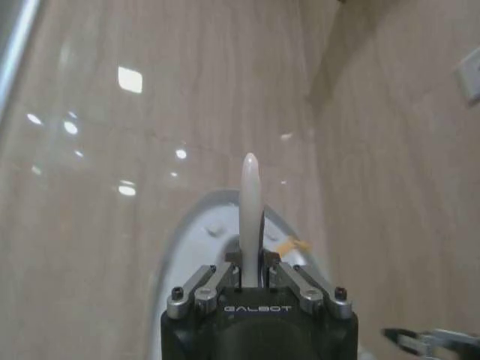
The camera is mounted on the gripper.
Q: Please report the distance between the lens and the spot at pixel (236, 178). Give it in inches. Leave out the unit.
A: 38.2
